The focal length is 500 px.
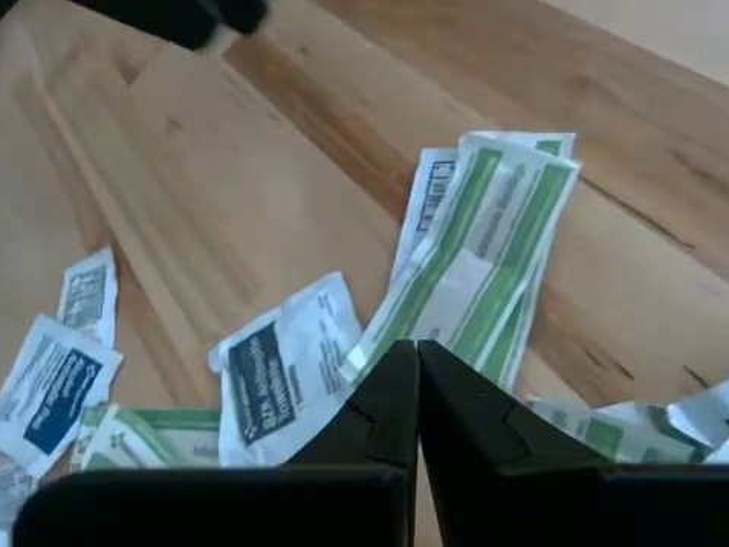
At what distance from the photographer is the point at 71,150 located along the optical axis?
0.848ft

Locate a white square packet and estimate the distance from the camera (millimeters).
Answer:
[283,365], 154 millimeters

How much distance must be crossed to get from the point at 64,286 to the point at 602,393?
0.216 meters

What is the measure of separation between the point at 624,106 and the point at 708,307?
0.063 meters

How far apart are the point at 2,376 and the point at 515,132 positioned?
0.231m

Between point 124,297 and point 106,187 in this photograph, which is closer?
point 124,297

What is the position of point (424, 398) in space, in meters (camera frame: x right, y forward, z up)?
(0.010, 0.087, -0.022)

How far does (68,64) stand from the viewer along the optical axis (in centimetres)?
29.3

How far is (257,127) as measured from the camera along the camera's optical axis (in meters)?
0.204

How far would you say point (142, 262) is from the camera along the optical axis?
0.204 metres

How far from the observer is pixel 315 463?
0.190 feet

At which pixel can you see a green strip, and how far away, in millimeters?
(479, 242), 143 millimeters

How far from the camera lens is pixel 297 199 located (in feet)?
0.595

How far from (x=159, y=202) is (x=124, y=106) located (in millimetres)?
74

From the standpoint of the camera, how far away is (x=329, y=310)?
0.156 metres

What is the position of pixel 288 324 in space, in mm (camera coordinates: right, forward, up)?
(-24, 160, -16)

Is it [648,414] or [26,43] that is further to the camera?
[26,43]

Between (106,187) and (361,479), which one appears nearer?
(361,479)

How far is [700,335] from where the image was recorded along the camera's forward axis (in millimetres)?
114
